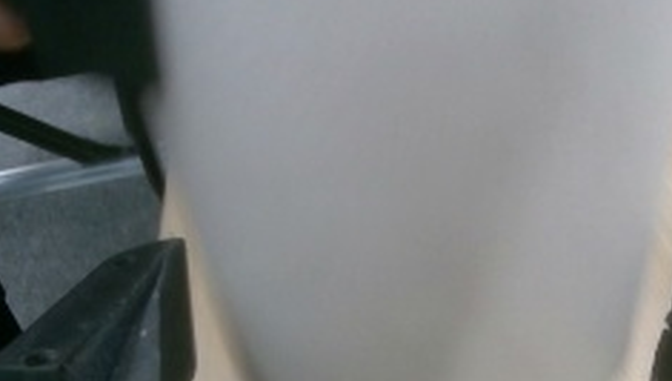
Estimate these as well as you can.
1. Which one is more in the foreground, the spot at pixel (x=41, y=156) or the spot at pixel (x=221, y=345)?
the spot at pixel (x=221, y=345)
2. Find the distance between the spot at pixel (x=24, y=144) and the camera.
1.41 m
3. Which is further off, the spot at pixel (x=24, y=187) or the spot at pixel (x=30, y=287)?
the spot at pixel (x=24, y=187)
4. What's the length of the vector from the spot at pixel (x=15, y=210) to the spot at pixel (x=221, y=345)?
1.22 m
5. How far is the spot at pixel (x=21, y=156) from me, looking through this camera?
1.38 m
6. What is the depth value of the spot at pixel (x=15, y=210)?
1.28 m
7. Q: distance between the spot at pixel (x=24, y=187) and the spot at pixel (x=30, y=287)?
0.29 m
